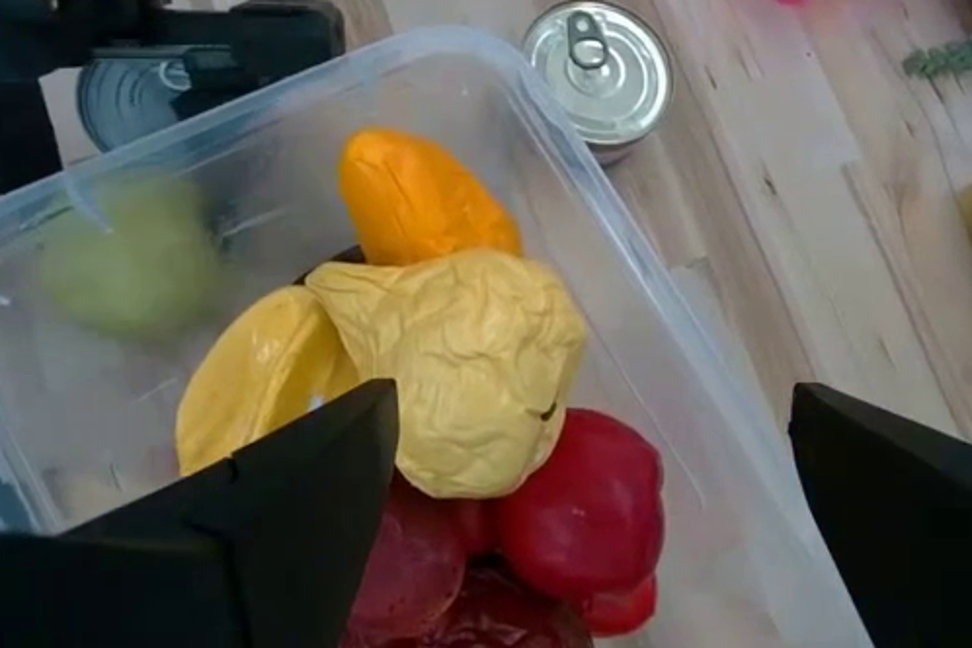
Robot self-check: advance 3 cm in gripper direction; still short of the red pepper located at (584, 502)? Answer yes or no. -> Yes.
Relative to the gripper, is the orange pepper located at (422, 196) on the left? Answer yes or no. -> Yes.
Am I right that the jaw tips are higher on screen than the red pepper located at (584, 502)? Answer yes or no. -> Yes.
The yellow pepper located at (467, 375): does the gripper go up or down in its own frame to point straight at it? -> Down.
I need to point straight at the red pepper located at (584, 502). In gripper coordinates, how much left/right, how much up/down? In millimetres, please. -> 5 mm to the right, 74 mm down.
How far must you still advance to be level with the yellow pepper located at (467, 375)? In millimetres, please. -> Roughly 55 mm.
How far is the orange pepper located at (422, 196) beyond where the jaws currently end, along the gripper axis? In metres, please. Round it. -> Roughly 0.10 m.
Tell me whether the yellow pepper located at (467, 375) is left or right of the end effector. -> Left.
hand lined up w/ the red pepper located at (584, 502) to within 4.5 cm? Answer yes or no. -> No.
